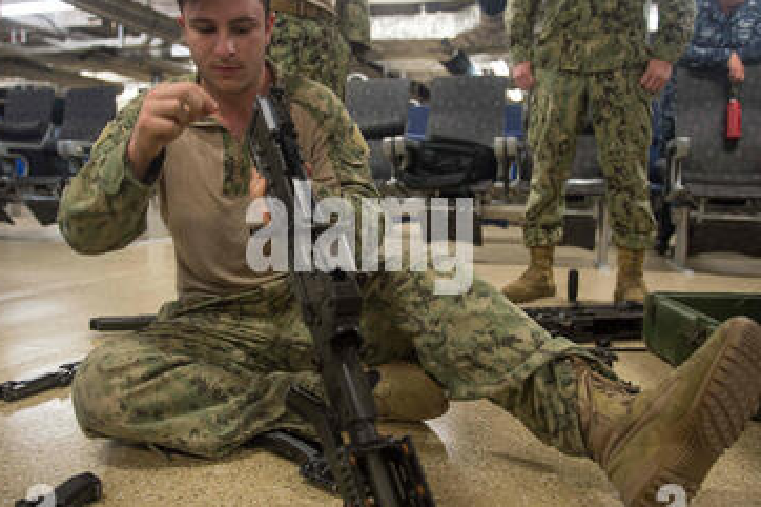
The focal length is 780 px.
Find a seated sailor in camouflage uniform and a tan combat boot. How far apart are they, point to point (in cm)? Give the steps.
Seated sailor in camouflage uniform: at (400, 325), depth ≈ 113.7 cm
Tan combat boot: at (675, 417), depth ≈ 89.6 cm
Gap across the image ≈ 31.5 cm
Depth gap = 113.7 - 89.6 = 24.1 cm
Distance = sqrt(gap across the image^2 + depth gap^2) = sqrt(31.5^2 + 24.1^2) = 39.7 cm
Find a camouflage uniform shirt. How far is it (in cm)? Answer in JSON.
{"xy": [190, 186], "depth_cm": 119.7}
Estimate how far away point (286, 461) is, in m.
1.15
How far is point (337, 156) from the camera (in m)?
1.23
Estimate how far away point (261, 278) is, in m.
1.24
